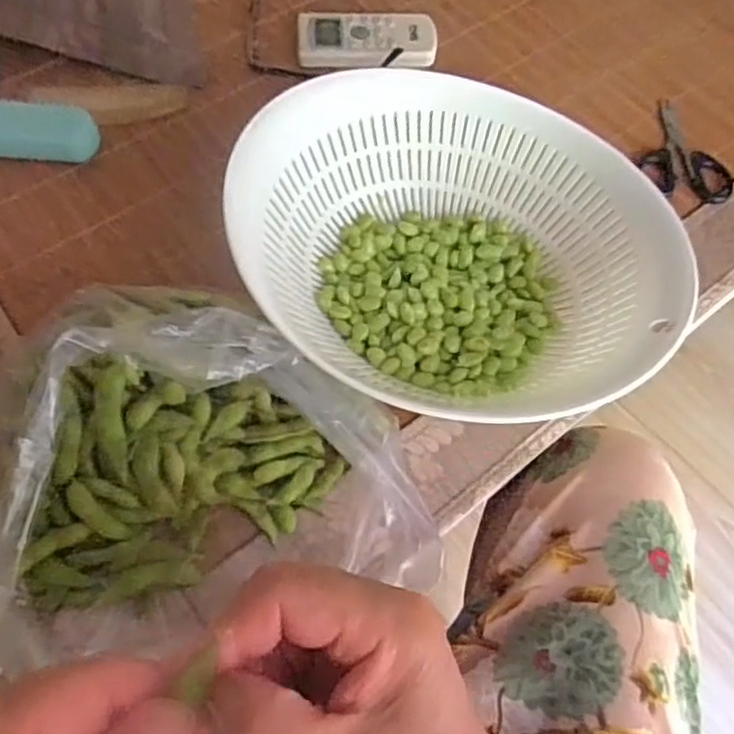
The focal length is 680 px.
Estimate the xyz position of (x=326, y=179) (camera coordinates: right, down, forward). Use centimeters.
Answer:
(-2.9, -13.5, 48.8)

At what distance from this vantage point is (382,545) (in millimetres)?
402

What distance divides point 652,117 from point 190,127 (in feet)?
1.330

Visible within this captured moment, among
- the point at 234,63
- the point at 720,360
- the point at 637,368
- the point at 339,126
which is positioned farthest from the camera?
the point at 720,360

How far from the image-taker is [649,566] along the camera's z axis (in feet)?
1.390

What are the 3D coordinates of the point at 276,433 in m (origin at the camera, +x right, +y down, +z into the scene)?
(-0.055, 0.040, 0.417)

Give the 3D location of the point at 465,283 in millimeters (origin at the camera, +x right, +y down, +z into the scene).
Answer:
(68, -58, 469)

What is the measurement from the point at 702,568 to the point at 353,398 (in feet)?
2.454

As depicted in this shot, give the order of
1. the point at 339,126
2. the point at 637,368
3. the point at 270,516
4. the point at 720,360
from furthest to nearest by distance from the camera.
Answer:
the point at 720,360 → the point at 339,126 → the point at 270,516 → the point at 637,368

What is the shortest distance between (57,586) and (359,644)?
245 millimetres

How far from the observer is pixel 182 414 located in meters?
0.395

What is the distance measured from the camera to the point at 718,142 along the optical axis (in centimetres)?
59.2

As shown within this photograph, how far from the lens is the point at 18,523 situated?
1.171 feet

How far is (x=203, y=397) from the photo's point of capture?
0.395 metres

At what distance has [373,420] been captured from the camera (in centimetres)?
41.5

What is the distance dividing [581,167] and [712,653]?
29.08 inches

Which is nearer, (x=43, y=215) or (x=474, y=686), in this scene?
(x=474, y=686)

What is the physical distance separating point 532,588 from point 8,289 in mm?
416

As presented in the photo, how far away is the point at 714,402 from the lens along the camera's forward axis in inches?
42.07

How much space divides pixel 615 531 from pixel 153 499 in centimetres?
28.5

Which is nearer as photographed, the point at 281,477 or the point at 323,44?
the point at 281,477

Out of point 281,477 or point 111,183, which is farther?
point 111,183

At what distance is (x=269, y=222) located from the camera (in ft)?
1.466
